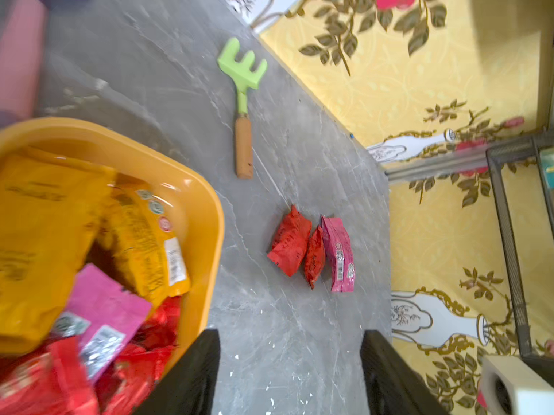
**How far is the surface at (50, 180) from me, looking through this camera (meters)?**
Approximately 0.155 metres

**As seen in the photo, which lies farther from the camera: the surface at (527, 166) or the surface at (225, 360)?**
The surface at (527, 166)

**Tell me how far it is between the surface at (50, 180) and the surface at (550, 233). Answer in meters.**
Approximately 0.869 metres

**distance camera the surface at (16, 78)
Answer in meters.**
Approximately 0.189 metres

**The surface at (550, 233) or the surface at (23, 252): which one is farther away from the camera?**
The surface at (550, 233)

**the depth at the surface at (376, 404) (meters)?**
Approximately 0.076 metres

**The surface at (527, 166) from the surface at (16, 78), distance (meters)?**
Approximately 0.938 metres

